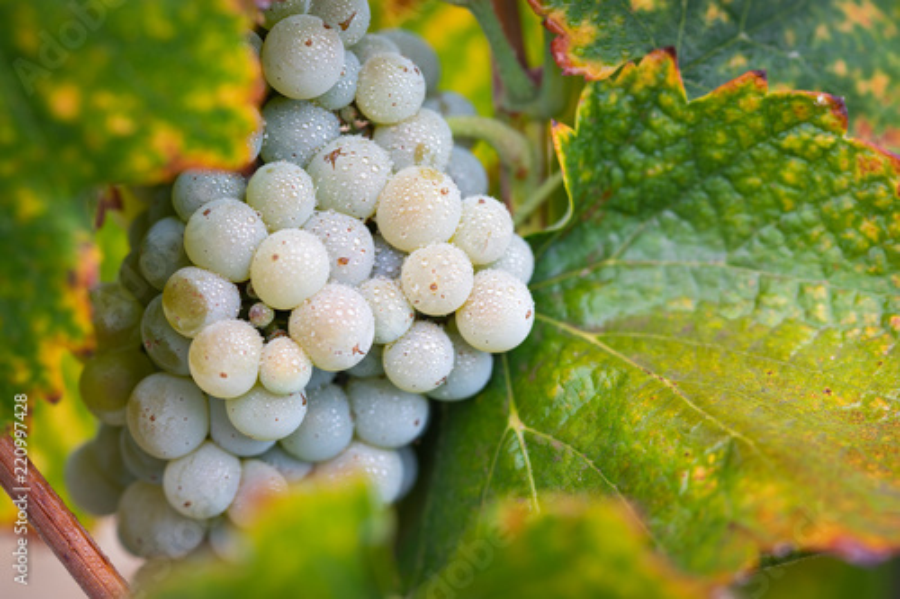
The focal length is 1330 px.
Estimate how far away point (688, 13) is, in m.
0.247
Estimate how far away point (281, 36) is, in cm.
20.8
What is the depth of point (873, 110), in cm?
26.8
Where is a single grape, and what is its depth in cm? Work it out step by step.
Position in the image: (168, 416)
Opposite edges: (150, 376), (186, 454)
Size in the image = sqrt((186 - 150)^2 + (454 - 376)^2) = 86 px
Real size: about 1.4 cm
Depth = focal length * real size / size in the image = 1330 * 1.4 / 86 = 21.7 cm
